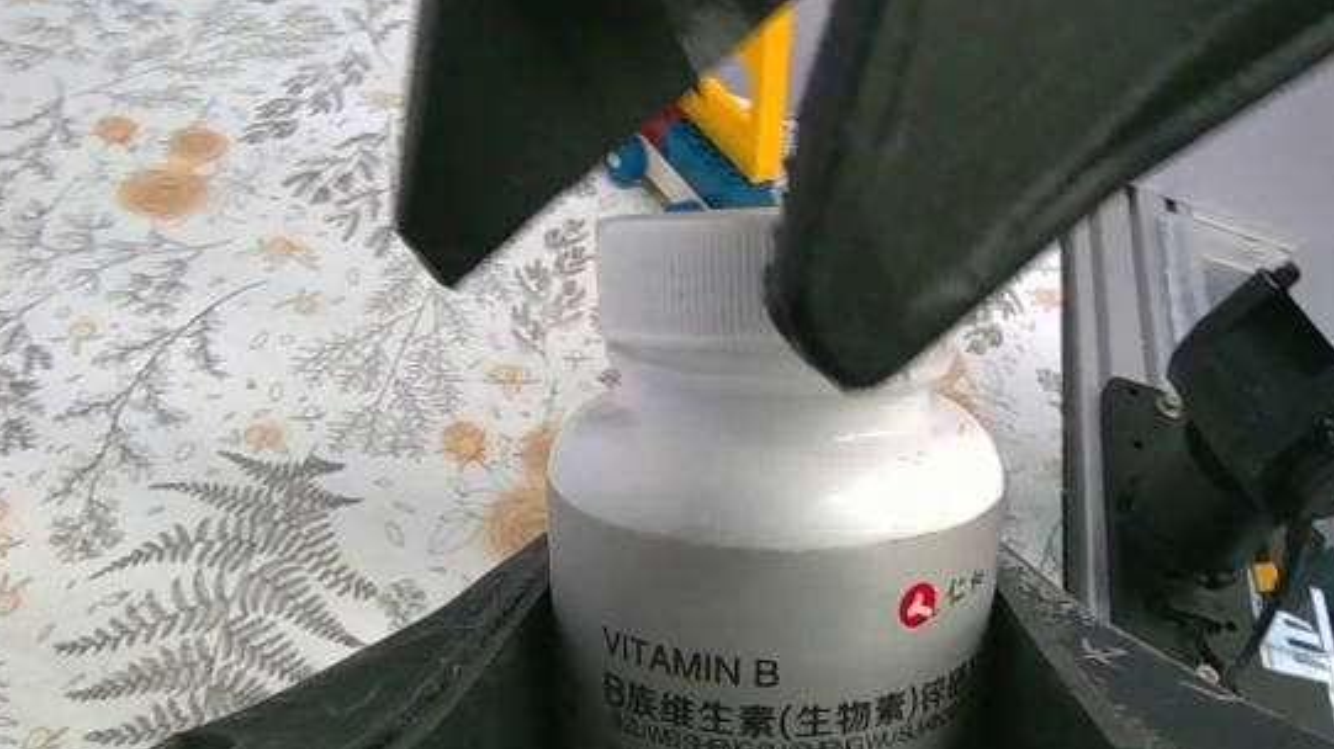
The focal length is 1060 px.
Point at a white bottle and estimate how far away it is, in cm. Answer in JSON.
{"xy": [775, 508], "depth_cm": 9.6}
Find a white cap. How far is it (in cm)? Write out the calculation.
Position in the image: (681, 262)
Opposite edges: (690, 213), (690, 343)
Apparent size = 343 - 213 = 130 px
True size ≈ 1.2 cm
Distance from the camera = focal length × true size / apparent size = 1060 × 1.2 / 130 = 9.8 cm
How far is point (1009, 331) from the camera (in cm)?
61.2
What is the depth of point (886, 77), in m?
0.07
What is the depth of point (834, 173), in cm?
7.4
